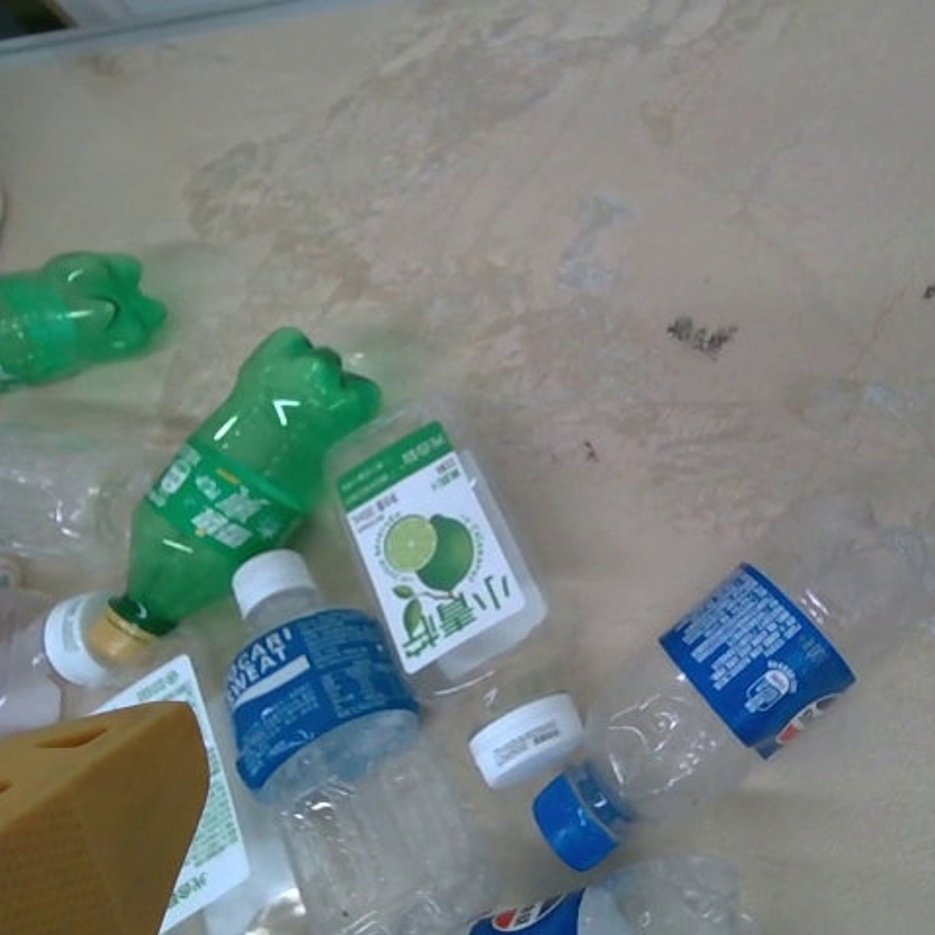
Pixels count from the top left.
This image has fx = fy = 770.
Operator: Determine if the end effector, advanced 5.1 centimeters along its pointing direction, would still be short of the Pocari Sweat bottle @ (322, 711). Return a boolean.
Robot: true
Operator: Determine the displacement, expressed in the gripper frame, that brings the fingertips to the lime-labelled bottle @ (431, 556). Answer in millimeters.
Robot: 62 to the left, 95 down, 182 forward
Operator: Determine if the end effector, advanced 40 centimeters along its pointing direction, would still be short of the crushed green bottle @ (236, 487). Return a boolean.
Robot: false
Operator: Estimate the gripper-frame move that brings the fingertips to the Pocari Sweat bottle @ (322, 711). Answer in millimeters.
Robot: 92 to the left, 123 down, 127 forward
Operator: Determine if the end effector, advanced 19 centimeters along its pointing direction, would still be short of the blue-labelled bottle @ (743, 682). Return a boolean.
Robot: false
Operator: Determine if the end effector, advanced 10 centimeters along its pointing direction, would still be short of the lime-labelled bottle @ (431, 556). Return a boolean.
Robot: true
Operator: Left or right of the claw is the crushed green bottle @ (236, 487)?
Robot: left
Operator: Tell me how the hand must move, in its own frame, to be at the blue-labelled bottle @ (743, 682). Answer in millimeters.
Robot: 48 to the right, 95 down, 114 forward
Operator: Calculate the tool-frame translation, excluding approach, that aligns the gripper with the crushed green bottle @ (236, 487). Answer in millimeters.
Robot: 148 to the left, 81 down
